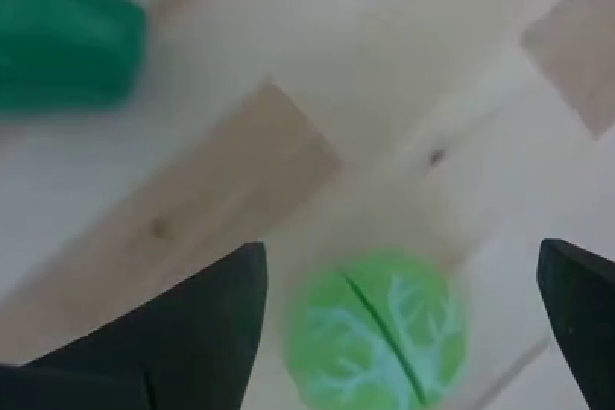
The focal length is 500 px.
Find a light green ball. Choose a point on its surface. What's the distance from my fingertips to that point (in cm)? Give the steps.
Where the fingertips would meet: at (405, 259), depth ≈ 10.9 cm
Light green ball: at (371, 339), depth ≈ 12.2 cm
Ahead = object depth − fingertip depth = 12.2 − 10.9 = 1.3 cm
Right of the fingertips ≈ -0.7 cm
Down from the fingertips ≈ 2.2 cm
Distance = √(ahead² + right² + down²) = √(1.3² + (-0.7)² + 2.2²) = 2.6 cm
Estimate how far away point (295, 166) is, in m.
0.161
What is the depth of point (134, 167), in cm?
15.4
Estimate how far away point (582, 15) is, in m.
0.175
